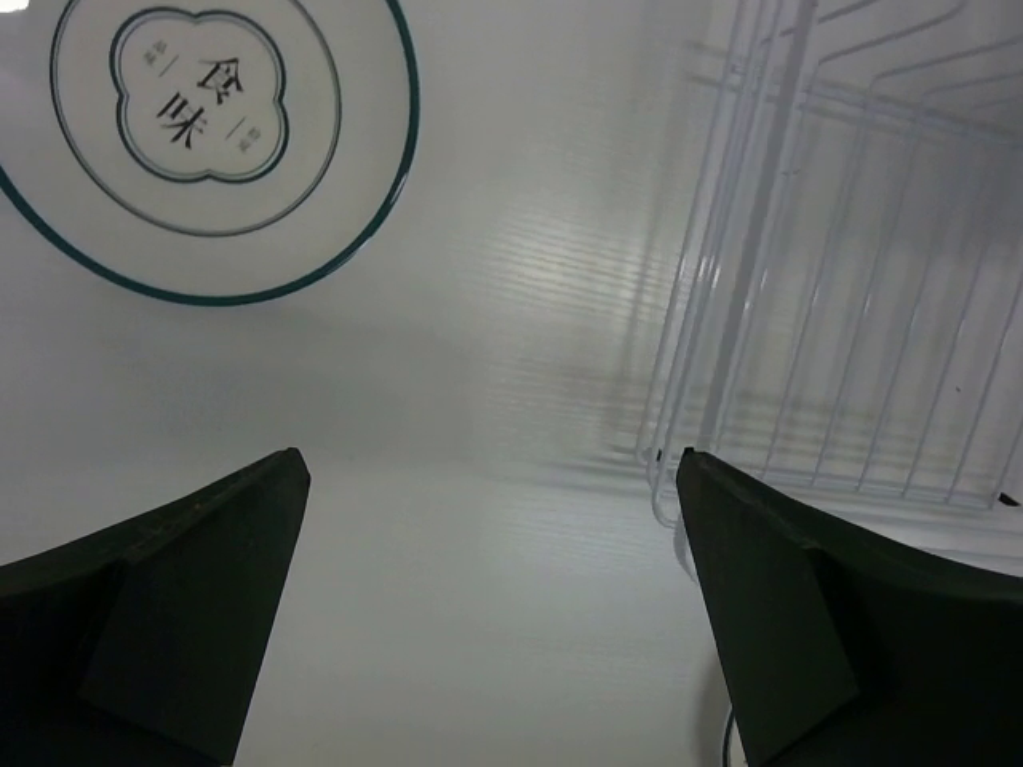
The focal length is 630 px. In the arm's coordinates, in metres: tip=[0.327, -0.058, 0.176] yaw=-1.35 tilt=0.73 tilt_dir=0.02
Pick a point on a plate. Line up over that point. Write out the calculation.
Plate: pixel (211, 151)
Where the gripper would land: (443, 369)
Offset right in the picture ~ -0.101 m
Offset up in the picture ~ 0.103 m
Picture right, in the arm's axes = (cos(yaw), sin(yaw)) = (cos(-1.35), sin(-1.35)) = (0.219, -0.976)
Picture up, in the arm's axes = (-sin(yaw), cos(yaw)) = (0.976, 0.219)
Move = offset right * picture right + offset up * picture up = -0.101 * (0.219, -0.976) + 0.103 * (0.976, 0.219) = (0.078, 0.121) m
Target = tip + move = (0.327, -0.058) + (0.078, 0.121) = (0.405, 0.063) m
Length of the move = sqrt(0.078**2 + 0.121**2) = 0.144 m
Lined up before the move (within 0.02 m)? 0.144 >= 0.02, so no
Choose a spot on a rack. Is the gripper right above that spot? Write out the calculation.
Rack: pixel (839, 352)
Where the gripper would land: (443, 369)
Offset right in the picture ~ 0.221 m
Offset up in the picture ~ 0.004 m
Picture right, in the arm's axes = (cos(yaw), sin(yaw)) = (cos(-1.35), sin(-1.35)) = (0.219, -0.976)
Picture up, in the arm's axes = (-sin(yaw), cos(yaw)) = (0.976, 0.219)
Move = offset right * picture right + offset up * picture up = 0.221 * (0.219, -0.976) + 0.004 * (0.976, 0.219) = (0.052, -0.215) m
Target = tip + move = (0.327, -0.058) + (0.052, -0.215) = (0.379, -0.273) m
Length of the move = sqrt(0.052**2 + (-0.215)**2) = 0.221 m
Lined up (within 0.02 m)? 0.221 >= 0.02, so no
